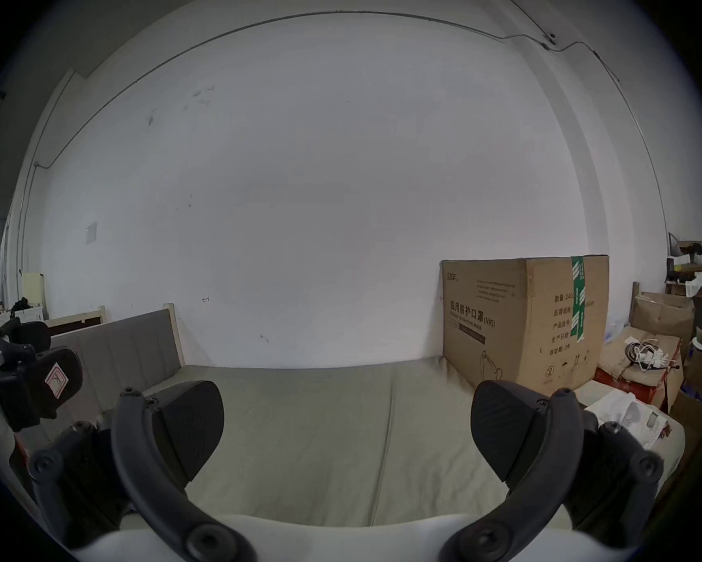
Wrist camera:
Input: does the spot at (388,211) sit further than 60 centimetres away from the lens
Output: Yes.
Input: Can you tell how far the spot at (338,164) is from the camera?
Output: 103.6 centimetres.
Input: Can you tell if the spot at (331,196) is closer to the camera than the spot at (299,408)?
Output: No.
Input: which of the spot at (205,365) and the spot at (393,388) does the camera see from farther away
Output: The spot at (205,365).
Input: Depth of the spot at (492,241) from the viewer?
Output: 106.0 centimetres.
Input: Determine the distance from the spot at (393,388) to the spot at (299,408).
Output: 37.5 centimetres.
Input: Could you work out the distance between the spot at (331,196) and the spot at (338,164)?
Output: 17.6 centimetres.
